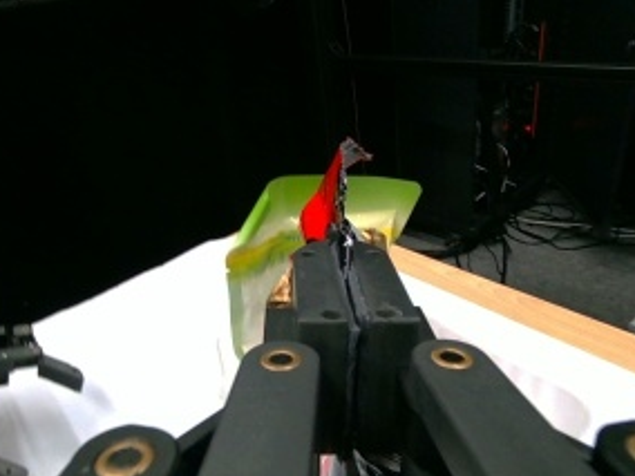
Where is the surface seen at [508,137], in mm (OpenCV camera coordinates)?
(726, -383, 1887)

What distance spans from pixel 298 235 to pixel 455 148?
4.501 feet

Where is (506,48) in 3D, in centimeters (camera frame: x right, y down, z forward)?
(67.3, -67.9, 176.9)

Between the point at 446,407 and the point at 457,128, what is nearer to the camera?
the point at 446,407

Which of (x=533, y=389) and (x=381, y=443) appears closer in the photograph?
(x=381, y=443)

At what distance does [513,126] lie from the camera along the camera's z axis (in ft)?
6.223

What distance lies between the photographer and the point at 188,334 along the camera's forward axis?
51.8cm

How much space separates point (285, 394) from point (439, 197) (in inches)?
68.23

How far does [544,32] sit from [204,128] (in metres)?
1.252

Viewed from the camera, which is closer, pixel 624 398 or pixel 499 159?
pixel 624 398

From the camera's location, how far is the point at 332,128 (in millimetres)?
1542

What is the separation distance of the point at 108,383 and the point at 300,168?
4.390 ft

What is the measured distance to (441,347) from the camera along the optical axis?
0.074 meters

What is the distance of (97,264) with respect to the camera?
128.6 centimetres

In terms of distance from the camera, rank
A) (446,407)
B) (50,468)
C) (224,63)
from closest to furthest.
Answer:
(446,407)
(50,468)
(224,63)

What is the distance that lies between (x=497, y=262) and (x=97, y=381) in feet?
4.948

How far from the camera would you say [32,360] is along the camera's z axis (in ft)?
1.287

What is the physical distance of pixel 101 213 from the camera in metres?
1.259

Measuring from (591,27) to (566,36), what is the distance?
0.529ft

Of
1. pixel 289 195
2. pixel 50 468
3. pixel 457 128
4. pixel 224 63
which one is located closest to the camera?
pixel 289 195

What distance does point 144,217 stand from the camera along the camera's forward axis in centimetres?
135.1

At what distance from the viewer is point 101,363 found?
1.603 ft

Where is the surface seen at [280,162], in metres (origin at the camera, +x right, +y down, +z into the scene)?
(-0.127, -0.259, 1.660)
